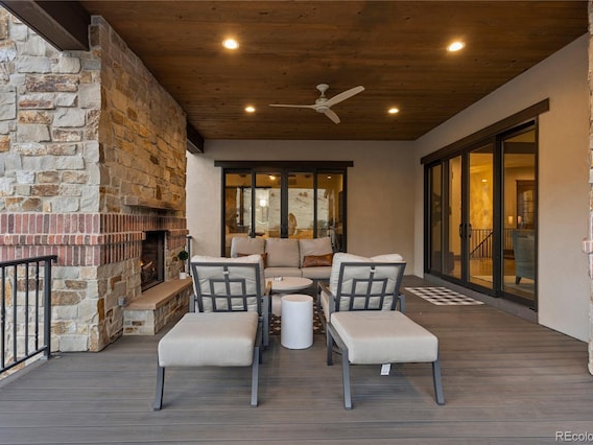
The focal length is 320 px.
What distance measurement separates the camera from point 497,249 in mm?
4668

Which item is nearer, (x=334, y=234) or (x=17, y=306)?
(x=17, y=306)

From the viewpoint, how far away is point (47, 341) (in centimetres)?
271

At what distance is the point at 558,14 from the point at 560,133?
4.12ft

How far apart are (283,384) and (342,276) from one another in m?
0.96

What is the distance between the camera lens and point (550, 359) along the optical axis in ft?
9.29

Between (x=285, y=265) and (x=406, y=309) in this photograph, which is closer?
(x=406, y=309)

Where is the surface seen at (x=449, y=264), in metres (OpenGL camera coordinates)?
(2.91, -0.80, -6.11)

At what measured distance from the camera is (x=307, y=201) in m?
7.55

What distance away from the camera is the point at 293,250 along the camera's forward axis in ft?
19.3

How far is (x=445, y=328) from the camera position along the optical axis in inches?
145

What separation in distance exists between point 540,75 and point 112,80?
188 inches

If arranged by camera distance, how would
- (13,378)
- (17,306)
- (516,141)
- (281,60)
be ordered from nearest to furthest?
1. (13,378)
2. (17,306)
3. (281,60)
4. (516,141)

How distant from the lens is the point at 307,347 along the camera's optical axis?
120 inches

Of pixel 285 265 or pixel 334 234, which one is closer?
pixel 285 265

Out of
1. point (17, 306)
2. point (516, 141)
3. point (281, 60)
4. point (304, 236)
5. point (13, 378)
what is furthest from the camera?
point (304, 236)

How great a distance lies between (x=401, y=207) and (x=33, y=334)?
6.99 metres

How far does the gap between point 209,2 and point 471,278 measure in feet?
17.6

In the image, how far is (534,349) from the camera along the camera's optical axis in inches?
121

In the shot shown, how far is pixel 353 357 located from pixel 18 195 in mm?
3188

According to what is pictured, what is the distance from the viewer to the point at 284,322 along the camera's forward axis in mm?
3065

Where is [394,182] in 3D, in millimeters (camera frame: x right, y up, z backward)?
(2318, 958, -7612)

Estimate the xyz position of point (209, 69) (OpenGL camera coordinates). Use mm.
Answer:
(-1073, 1878, -3872)
